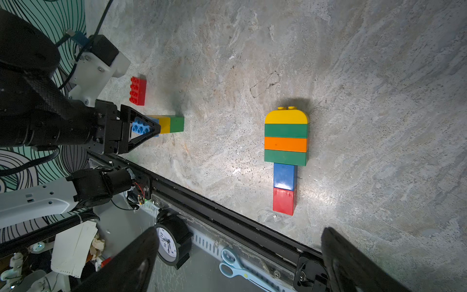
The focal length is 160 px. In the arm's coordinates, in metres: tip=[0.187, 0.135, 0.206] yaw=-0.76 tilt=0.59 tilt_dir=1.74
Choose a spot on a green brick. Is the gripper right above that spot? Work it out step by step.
Green brick: pixel (286, 157)
Going straight down, the gripper lands at: (293, 167)
Offset right in the picture ≈ -0.011 m
Offset up in the picture ≈ 0.013 m
Picture right, in the arm's axes = (cos(yaw), sin(yaw)) = (cos(-0.76), sin(-0.76)) = (0.725, -0.689)
Picture up, in the arm's axes = (-sin(yaw), cos(yaw)) = (0.689, 0.725)
Move = offset right × picture right + offset up × picture up = -0.011 × (0.725, -0.689) + 0.013 × (0.689, 0.725) = (0.001, 0.017) m
Target = tip + move = (0.187, 0.135) + (0.001, 0.017) = (0.188, 0.152) m
Length of the move = √(0.001² + 0.017²) = 0.017 m
Lined up (within 0.02 m)? 0.017 < 0.02, so yes
